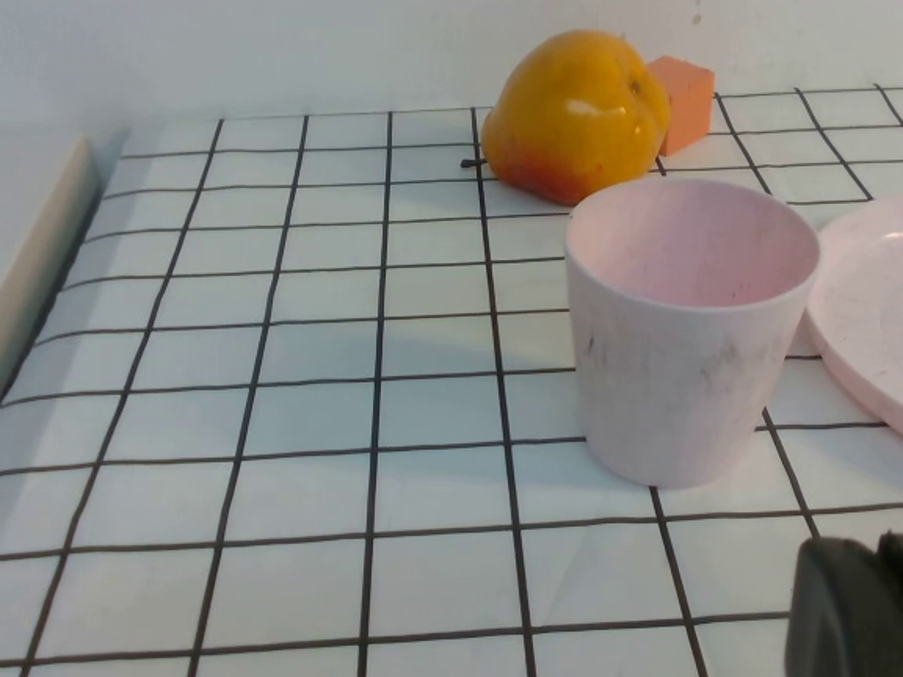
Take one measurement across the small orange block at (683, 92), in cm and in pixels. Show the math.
Actual size ≈ 4.4 cm
Opposite edges: (679, 61), (691, 143)
Size in the image = √((691 − 679)² + (143 − 61)²) = 83 px
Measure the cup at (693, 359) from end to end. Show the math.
Actual size ≈ 10.3 cm
Opposite edges: (693, 179), (693, 485)
Size in the image = 485 − 179 = 306 px
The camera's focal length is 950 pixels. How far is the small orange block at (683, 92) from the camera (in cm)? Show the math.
Depth = focal length × actual size ÷ size in the image = 950 × 4.4 ÷ 83 = 50.4 cm
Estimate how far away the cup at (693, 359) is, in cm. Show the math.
Depth = focal length × actual size ÷ size in the image = 950 × 10.3 ÷ 306 = 32.0 cm
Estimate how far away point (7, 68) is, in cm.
52.2
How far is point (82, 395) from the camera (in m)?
0.369
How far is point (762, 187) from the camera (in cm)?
48.9
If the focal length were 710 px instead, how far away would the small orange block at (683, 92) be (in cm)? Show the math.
Depth = focal length × actual size ÷ size in the image = 710 × 4.4 ÷ 83 = 37.6 cm
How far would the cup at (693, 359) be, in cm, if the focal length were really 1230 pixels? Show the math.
Depth = focal length × actual size ÷ size in the image = 1230 × 10.3 ÷ 306 = 41.4 cm
